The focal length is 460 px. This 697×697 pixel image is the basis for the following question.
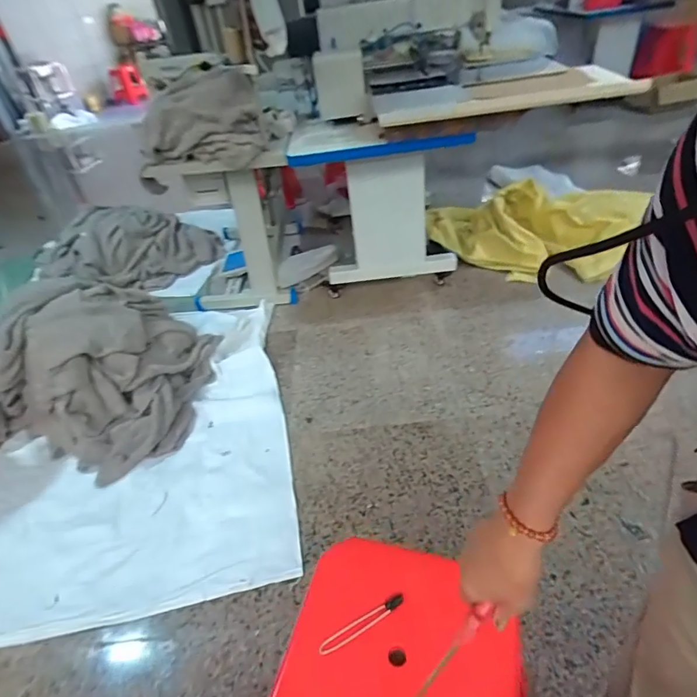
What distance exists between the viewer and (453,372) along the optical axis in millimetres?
1658

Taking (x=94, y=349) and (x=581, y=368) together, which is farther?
(x=94, y=349)

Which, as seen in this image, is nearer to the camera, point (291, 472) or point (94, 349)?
point (291, 472)

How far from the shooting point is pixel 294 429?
1.542m

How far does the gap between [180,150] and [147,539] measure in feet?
3.925

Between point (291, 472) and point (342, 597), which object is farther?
point (291, 472)

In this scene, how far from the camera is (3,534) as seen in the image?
1363 millimetres

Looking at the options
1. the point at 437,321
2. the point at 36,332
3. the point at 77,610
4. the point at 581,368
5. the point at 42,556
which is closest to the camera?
the point at 581,368

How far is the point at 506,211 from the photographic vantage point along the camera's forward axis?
7.033ft

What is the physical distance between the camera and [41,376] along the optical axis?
1.487 metres

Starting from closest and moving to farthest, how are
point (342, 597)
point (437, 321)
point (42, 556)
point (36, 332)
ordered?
point (342, 597), point (42, 556), point (36, 332), point (437, 321)

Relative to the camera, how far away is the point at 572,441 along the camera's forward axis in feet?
1.327

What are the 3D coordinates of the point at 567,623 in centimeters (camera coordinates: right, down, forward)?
(48.8, 61.2, 103.2)

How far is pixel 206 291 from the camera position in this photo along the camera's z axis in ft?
6.891

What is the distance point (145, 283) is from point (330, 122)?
115.8 centimetres

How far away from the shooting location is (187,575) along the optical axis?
121.6 centimetres

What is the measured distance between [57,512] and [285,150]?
135.0 centimetres

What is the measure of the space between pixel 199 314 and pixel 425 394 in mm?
1051

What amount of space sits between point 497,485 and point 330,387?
65.4 cm

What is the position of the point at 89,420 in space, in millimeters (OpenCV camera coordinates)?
(-843, 235, 1510)

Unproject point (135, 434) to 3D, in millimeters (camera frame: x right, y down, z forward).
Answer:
(-705, 285, 1536)

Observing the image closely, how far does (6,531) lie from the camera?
1372mm

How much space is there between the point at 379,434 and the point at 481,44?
5.111ft
